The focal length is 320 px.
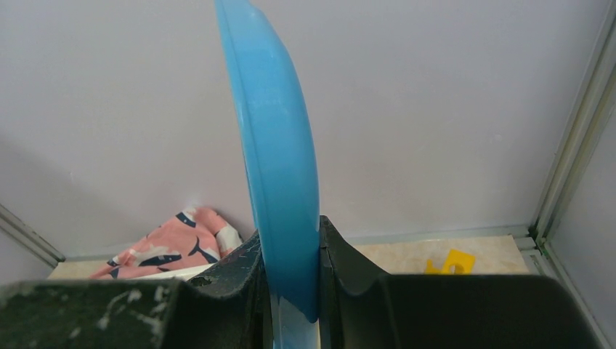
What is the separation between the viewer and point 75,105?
542 mm

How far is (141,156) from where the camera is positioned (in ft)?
1.994

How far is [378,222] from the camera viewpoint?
2.199 ft

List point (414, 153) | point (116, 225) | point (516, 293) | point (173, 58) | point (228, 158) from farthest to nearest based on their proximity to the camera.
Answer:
point (116, 225) > point (228, 158) > point (414, 153) > point (173, 58) > point (516, 293)

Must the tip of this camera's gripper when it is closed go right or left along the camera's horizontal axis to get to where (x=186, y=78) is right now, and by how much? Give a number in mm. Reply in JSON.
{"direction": "left", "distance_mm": 189}

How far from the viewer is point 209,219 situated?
0.671m

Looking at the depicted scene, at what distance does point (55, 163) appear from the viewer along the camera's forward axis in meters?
0.635

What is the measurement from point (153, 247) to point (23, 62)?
39.6 centimetres

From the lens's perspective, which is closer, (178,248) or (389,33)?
(389,33)

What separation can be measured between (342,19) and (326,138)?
0.627 ft

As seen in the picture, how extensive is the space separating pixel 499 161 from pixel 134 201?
743 mm

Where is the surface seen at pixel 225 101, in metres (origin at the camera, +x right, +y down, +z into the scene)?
(-0.136, -0.123, 0.516)

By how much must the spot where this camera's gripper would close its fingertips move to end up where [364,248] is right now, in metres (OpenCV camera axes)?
(0.122, 0.131, 0.515)

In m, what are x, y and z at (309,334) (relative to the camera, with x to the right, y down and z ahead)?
(0.000, 0.053, 0.105)

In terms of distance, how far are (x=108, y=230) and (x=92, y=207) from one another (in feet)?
0.266

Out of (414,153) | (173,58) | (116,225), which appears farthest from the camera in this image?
(116,225)

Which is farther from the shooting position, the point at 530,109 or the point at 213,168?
the point at 213,168

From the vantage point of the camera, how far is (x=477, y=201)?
0.614m

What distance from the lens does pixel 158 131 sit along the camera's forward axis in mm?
567

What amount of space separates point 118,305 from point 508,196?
0.700 m

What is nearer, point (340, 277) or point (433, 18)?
point (340, 277)

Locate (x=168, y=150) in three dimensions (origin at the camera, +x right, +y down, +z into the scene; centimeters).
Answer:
(-26.5, -5.0, 59.3)

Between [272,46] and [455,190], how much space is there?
0.590m

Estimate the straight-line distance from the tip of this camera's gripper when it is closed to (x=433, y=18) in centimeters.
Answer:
38.7

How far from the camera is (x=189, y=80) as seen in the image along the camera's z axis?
0.496 m

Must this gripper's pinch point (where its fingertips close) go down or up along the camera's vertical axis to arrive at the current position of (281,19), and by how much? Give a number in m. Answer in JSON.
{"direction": "up", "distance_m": 0.235}

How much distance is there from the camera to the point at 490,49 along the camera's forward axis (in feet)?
1.413
